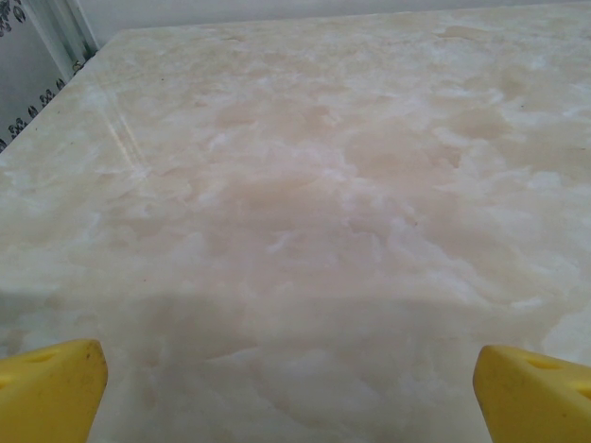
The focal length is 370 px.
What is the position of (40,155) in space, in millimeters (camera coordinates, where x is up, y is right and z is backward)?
(50, -191, -272)

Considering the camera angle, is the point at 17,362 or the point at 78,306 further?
the point at 78,306

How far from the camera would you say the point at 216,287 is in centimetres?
18.2

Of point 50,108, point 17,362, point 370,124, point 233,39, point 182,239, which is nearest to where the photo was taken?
point 17,362

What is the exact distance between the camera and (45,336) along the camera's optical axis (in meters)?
0.171

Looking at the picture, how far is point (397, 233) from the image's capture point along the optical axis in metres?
0.195

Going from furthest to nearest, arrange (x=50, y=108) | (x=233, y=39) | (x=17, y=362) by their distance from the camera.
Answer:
(x=233, y=39)
(x=50, y=108)
(x=17, y=362)

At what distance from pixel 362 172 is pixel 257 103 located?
0.373 ft

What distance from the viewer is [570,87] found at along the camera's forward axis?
270mm

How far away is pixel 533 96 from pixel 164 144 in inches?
10.47

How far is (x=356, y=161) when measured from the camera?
0.235 meters

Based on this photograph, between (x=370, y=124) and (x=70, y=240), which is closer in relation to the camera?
(x=70, y=240)

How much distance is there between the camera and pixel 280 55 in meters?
0.345

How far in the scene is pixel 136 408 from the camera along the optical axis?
14.6cm

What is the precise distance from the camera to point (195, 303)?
0.177 meters

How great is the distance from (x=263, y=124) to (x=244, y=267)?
4.98 inches

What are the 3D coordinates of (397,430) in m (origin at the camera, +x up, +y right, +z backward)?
(-0.076, 0.037, -0.134)

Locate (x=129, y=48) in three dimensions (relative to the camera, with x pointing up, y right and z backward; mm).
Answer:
(183, -176, -387)

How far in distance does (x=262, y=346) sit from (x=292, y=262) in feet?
0.150

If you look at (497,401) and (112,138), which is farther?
(112,138)

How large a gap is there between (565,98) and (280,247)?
229 mm

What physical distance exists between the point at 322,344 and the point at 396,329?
3.3 cm

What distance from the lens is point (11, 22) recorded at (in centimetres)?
36.8
